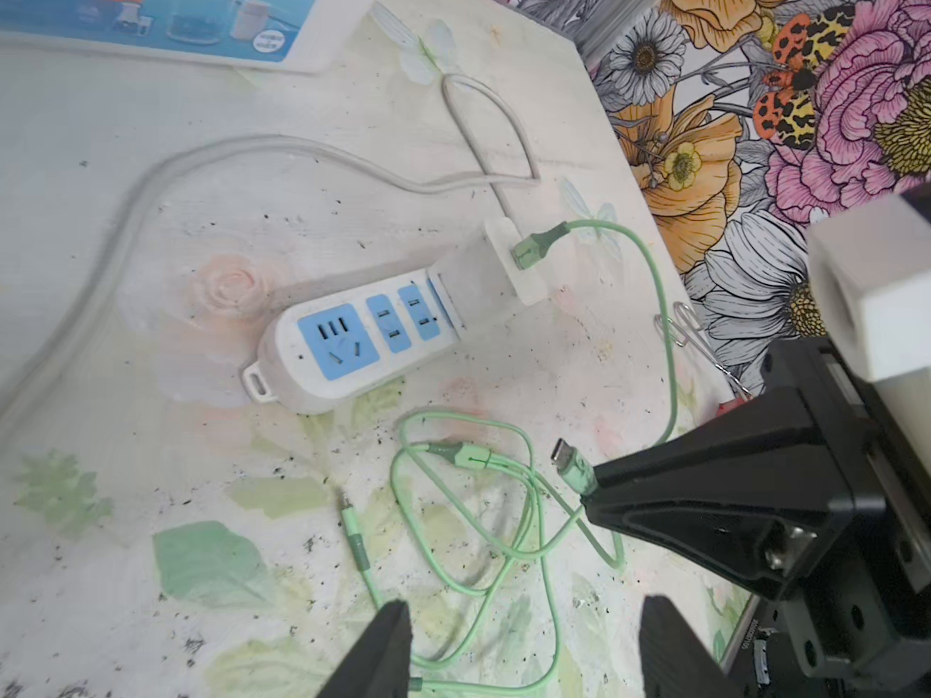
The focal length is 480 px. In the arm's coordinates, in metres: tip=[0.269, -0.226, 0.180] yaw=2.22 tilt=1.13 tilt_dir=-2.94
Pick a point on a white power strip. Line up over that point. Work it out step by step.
White power strip: at (349, 340)
Going straight down, the gripper lands at: (264, 629)
Gap right in the image ~ 0.006 m
Gap up in the image ~ 0.129 m
Image right, in the arm's axes = (cos(yaw), sin(yaw)) = (cos(2.22), sin(2.22)) = (-0.605, 0.797)
Image up, in the arm's axes = (-sin(yaw), cos(yaw)) = (-0.797, -0.605)
Move = gap right * image right + gap up * image up = 0.006 * (-0.605, 0.797) + 0.129 * (-0.797, -0.605) = (-0.106, -0.073) m
New position = tip + move = (0.269, -0.226) + (-0.106, -0.073) = (0.163, -0.299) m
Distance to move = sqrt((-0.106)**2 + (-0.073)**2) = 0.129 m
Lined up before moving (within 0.02 m)? 0.129 >= 0.02, so no
